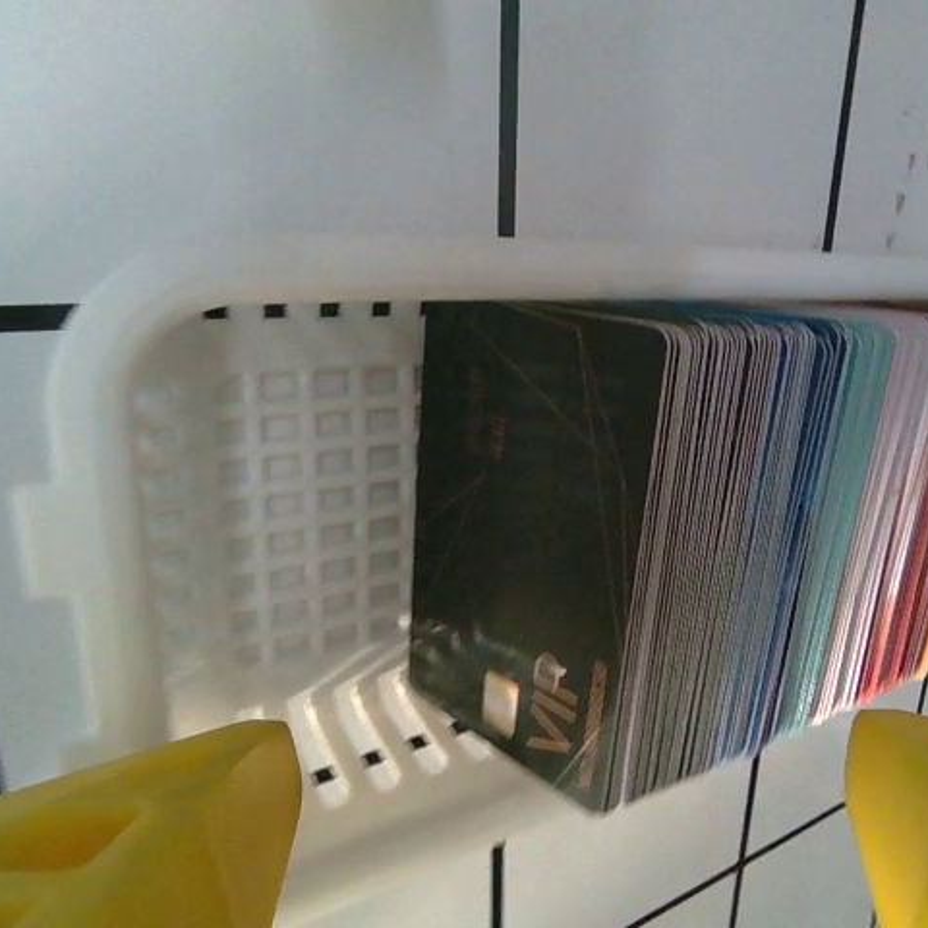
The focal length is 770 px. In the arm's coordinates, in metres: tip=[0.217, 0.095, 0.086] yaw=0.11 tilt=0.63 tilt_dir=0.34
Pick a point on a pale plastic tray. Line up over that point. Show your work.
Pale plastic tray: pixel (217, 522)
Spot straight below the gripper: (345, 550)
Offset right in the picture ≈ -0.022 m
Offset up in the picture ≈ 0.011 m
Picture right, in the arm's axes = (cos(yaw), sin(yaw)) = (cos(0.11), sin(0.11)) = (0.994, 0.110)
Picture up, in the arm's axes = (-sin(yaw), cos(yaw)) = (-0.110, 0.994)
Move = offset right * picture right + offset up * picture up = -0.022 * (0.994, 0.110) + 0.011 * (-0.110, 0.994) = (-0.023, 0.009) m
Target = tip + move = (0.217, 0.095) + (-0.023, 0.009) = (0.194, 0.104) m
Distance to move = sqrt((-0.023)^2 + 0.009^2) = 0.025 m
Lined up before moving (within 0.02 m)? 0.025 >= 0.02, so no
